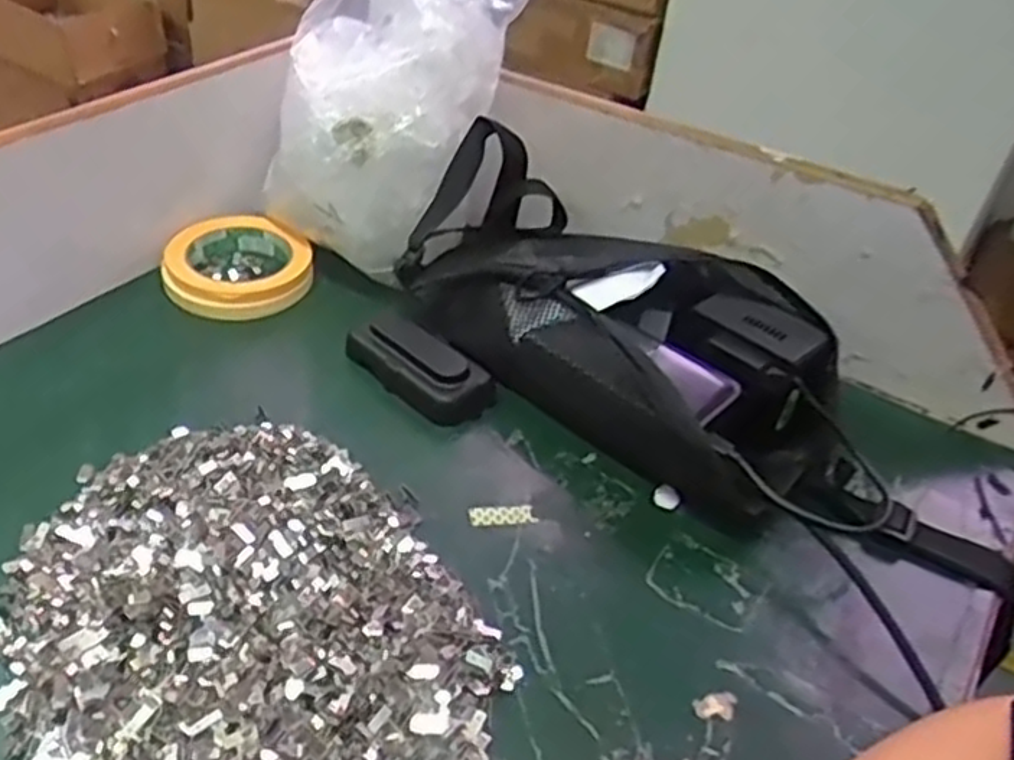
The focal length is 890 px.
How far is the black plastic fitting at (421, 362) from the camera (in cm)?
58.2
